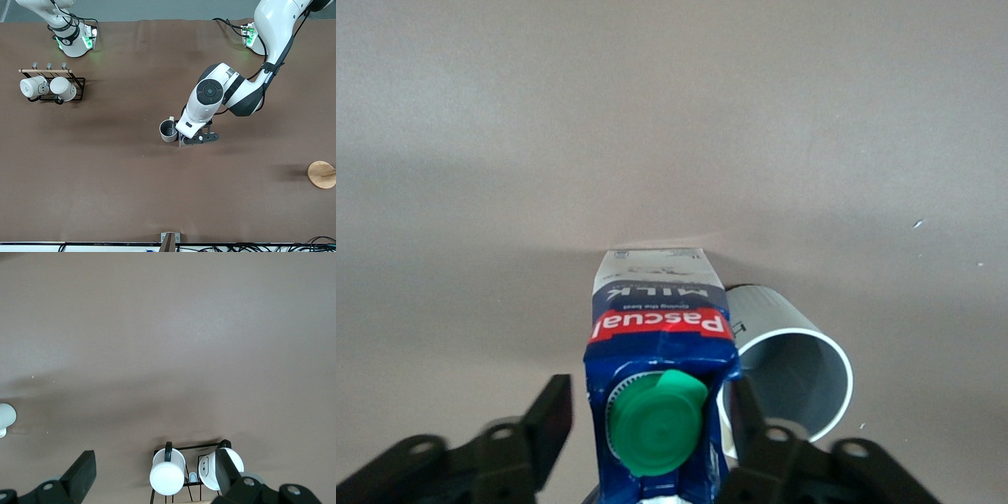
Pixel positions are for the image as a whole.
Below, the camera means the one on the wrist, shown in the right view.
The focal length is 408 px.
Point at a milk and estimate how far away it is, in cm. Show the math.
Position in the image: (662, 336)
Endpoints: (586, 375), (738, 375)
Size in pixels = 738 - 586 = 152 px
True size ≈ 5.4 cm
Distance = focal length · true size / size in pixels = 408 · 5.4 / 152 = 14.5 cm
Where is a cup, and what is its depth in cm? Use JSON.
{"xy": [793, 379], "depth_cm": 29.4}
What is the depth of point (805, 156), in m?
0.303
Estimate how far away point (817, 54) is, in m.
0.288
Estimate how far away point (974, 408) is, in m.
0.361
